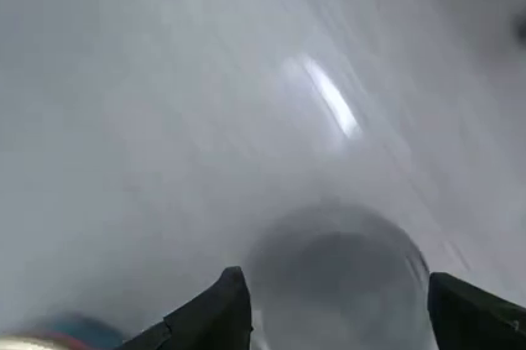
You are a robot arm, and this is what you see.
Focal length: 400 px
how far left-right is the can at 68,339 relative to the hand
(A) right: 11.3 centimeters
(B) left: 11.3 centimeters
B
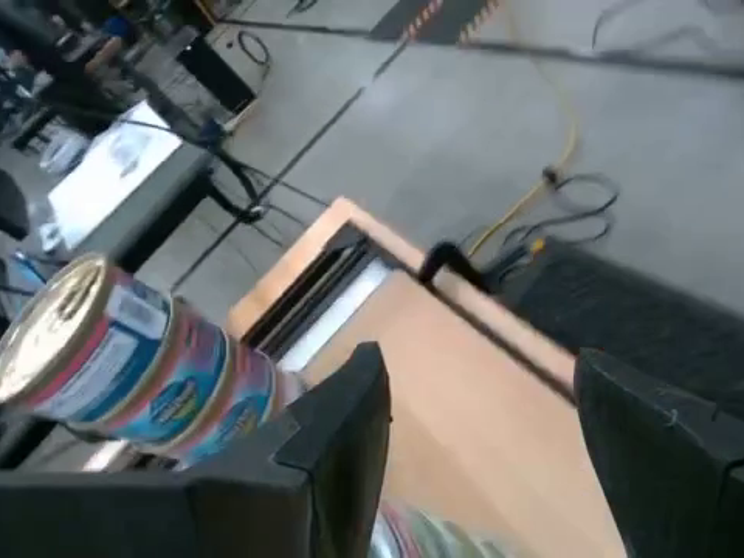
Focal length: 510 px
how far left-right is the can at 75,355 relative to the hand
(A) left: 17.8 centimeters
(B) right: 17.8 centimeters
A
